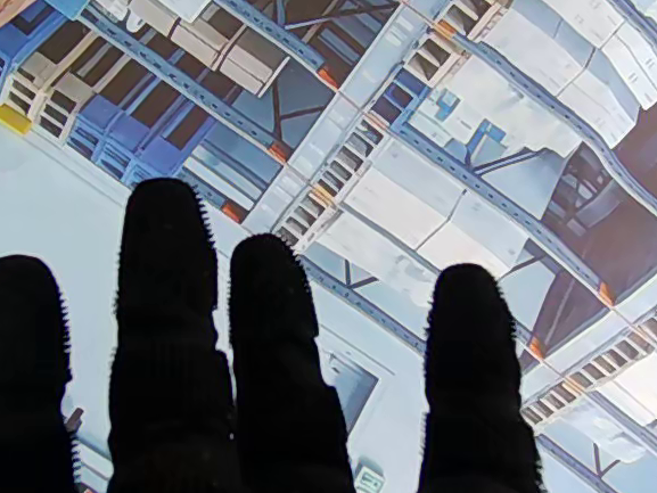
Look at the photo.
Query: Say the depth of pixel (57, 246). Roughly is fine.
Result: Maybe 17 in.
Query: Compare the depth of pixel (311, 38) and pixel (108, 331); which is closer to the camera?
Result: Pretty sure it's pixel (108, 331).
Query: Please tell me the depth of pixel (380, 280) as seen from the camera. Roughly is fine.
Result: 21 in, roughly.
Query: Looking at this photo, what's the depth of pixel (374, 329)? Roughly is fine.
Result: 21 in.
